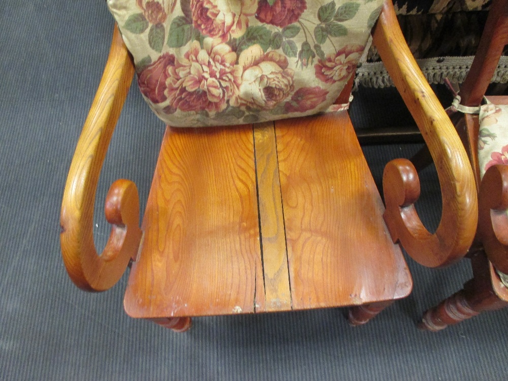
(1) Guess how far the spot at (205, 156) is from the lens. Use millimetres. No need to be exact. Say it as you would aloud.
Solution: Nine hundred seventy millimetres.
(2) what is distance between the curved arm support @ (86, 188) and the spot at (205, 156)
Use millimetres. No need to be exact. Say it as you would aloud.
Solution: Three hundred three millimetres.
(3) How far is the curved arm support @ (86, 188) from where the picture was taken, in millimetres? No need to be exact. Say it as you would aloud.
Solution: Seven hundred twenty-two millimetres.
